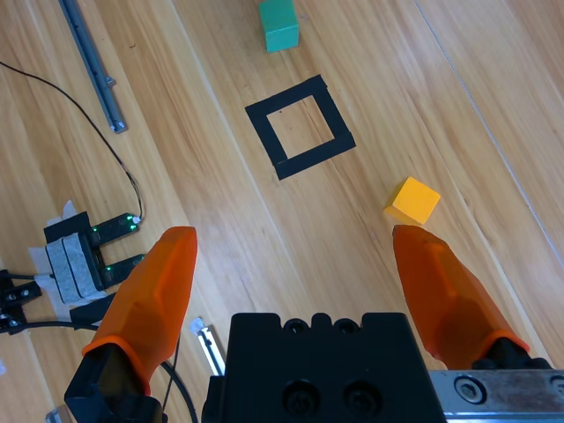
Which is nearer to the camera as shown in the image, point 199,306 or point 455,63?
point 199,306

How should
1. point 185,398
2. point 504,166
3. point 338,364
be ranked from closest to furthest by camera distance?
point 338,364 < point 185,398 < point 504,166

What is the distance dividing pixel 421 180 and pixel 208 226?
0.26m

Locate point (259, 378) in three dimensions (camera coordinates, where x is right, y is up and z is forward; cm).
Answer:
(-0.4, -3.2, 6.9)

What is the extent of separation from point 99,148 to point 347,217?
0.32m

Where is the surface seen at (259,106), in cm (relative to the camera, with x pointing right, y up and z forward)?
(-2.8, 13.9, 42.6)

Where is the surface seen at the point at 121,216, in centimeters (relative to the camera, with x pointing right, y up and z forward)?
(-18.7, 0.3, 39.9)

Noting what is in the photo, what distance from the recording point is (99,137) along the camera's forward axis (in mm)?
424

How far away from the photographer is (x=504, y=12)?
43.2cm

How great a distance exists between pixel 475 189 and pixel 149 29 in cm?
45.3

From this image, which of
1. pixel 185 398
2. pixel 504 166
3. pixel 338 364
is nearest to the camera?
pixel 338 364

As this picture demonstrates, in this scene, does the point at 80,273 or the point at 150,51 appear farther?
the point at 150,51

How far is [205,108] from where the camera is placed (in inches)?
16.79

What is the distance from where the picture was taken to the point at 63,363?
39.6 cm

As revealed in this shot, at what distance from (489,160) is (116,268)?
459 mm

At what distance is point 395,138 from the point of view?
41.8cm

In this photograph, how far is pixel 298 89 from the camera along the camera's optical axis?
16.81 inches

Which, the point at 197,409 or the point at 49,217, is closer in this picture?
the point at 197,409

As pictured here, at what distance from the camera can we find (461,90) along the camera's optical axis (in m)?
0.42

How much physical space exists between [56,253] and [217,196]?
0.633 ft

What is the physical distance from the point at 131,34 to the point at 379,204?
37.9cm

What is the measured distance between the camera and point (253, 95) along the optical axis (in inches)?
16.82

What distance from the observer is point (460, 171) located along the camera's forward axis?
0.41 metres
